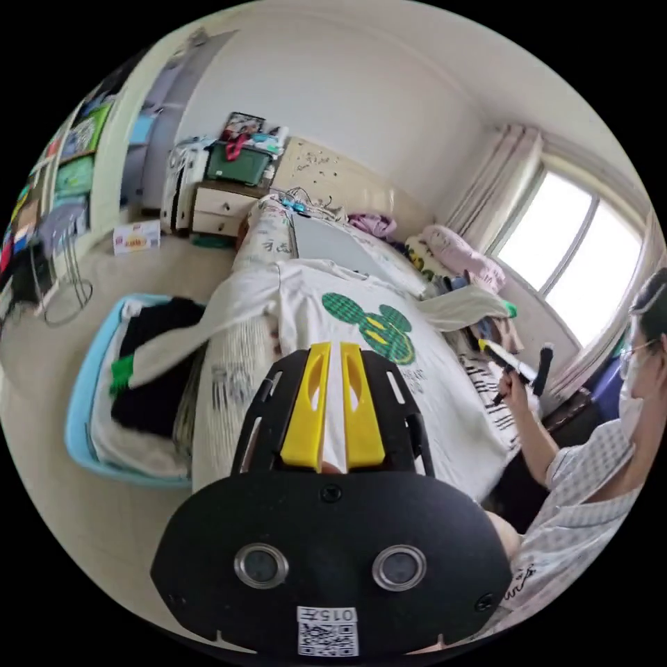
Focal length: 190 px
Question: I'd like the distance from the camera to the spot at (167, 301). Round it. Spell it out.
Answer: Forty-nine centimetres

Question: Tell which is farther away: the white long sleeve at (347, 326) or the spot at (349, 511).
Answer: The white long sleeve at (347, 326)

Question: Report the depth value at the bed at (262, 244). Round it. Spell it out.
Answer: Sixty-five centimetres

Question: Along the viewing direction, how far away is the spot at (413, 422)? Round it. Spell it out.
Answer: Seven centimetres

Question: How far does the spot at (318, 171) lie from the point of view of this shot? Round it. Spell it out.
Answer: One hundred fifty-two centimetres

Question: Distance of the spot at (469, 317) from camera < 30 centimetres?
Answer: No

Question: I'm trying to tell which is farther from the camera, the spot at (181, 272) or the spot at (185, 425).
Answer: The spot at (181, 272)

